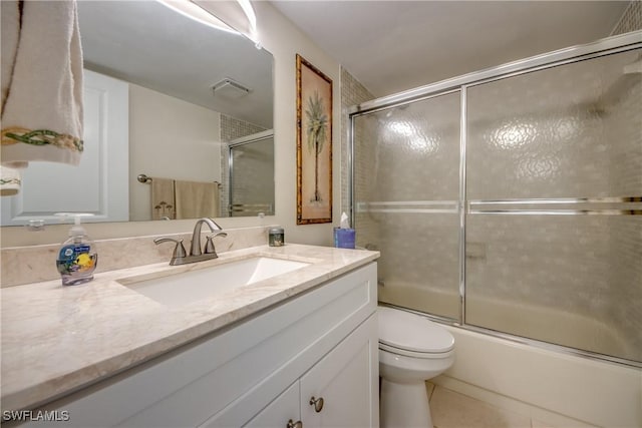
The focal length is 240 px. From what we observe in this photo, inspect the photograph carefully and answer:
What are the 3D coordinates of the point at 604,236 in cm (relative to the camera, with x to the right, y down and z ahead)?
(152, 12, 131)

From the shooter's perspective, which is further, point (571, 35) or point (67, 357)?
point (571, 35)

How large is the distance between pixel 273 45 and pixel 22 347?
4.69 feet

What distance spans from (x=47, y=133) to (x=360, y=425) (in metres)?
1.11

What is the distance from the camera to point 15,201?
0.60m

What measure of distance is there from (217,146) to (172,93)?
230 mm

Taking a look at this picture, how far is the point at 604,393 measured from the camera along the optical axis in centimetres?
108

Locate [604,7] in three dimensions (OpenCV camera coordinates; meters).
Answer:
(1.44, -1.05, 1.24)

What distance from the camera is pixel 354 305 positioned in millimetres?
797

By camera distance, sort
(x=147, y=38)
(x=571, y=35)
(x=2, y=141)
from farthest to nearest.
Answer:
(x=571, y=35) > (x=147, y=38) > (x=2, y=141)

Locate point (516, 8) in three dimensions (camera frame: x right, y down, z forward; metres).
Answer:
(1.01, -1.07, 1.27)

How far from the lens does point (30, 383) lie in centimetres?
23

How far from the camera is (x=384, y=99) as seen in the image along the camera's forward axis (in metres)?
1.78

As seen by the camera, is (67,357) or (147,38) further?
(147,38)

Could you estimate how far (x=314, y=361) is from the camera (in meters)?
0.60

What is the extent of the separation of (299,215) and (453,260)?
1148mm

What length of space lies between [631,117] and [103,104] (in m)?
2.24

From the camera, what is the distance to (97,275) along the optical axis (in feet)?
2.18

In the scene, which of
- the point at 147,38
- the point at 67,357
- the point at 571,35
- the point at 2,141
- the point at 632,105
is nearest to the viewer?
the point at 67,357

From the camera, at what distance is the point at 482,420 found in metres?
1.20

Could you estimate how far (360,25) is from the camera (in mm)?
1399

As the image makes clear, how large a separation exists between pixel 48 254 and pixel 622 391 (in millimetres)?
2142
